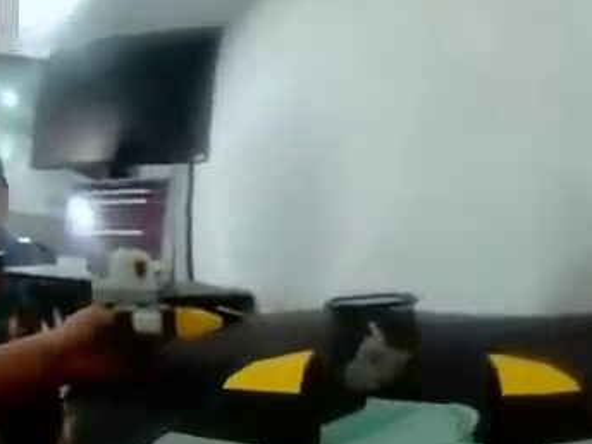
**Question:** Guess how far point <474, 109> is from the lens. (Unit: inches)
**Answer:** That's 26.2 in.

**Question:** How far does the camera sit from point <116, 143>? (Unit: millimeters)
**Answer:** About 894 mm.

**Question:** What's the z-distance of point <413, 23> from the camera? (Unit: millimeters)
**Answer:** Its depth is about 812 mm.

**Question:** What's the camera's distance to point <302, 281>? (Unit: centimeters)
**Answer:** It's about 128.1 cm away.

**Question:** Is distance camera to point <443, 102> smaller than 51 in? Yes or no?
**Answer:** Yes

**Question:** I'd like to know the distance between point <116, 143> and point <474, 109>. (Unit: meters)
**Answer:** Close to 0.896 m.

